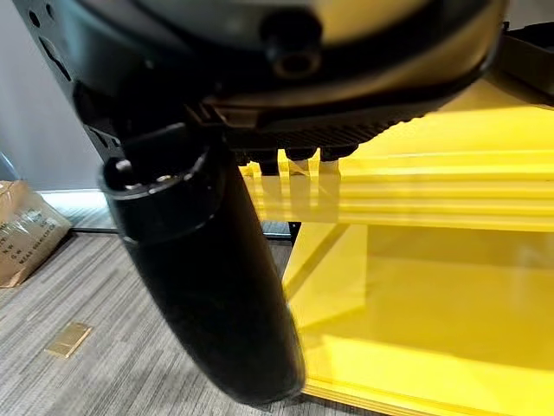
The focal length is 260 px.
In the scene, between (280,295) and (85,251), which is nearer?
(280,295)

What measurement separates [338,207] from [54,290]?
136.8cm

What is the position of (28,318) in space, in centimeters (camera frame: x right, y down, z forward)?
(-95.5, 40.3, 100.1)

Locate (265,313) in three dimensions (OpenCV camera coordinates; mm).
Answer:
(-3, 30, 79)

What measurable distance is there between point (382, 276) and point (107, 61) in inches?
25.00

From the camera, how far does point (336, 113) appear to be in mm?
60

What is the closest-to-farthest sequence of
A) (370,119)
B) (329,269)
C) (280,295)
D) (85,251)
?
(370,119), (280,295), (329,269), (85,251)

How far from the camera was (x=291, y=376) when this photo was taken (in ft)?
0.317

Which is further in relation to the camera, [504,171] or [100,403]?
[100,403]

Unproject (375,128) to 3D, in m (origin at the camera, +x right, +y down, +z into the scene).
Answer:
(0.026, -0.022, 0.068)

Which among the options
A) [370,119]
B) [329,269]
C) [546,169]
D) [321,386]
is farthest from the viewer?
[329,269]

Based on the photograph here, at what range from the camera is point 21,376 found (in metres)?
0.806

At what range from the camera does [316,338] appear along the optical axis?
525 millimetres

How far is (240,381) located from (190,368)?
80.3 cm

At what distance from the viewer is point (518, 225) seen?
0.185 m

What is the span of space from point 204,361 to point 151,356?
0.888 meters

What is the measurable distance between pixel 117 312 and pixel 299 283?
0.739 meters

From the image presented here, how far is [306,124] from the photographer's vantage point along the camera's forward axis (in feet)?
0.210

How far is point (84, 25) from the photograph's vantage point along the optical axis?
0.048 m

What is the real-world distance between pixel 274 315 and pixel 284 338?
12 millimetres

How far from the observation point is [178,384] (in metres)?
0.723

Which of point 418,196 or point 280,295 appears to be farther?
point 418,196

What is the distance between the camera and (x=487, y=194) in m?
0.179
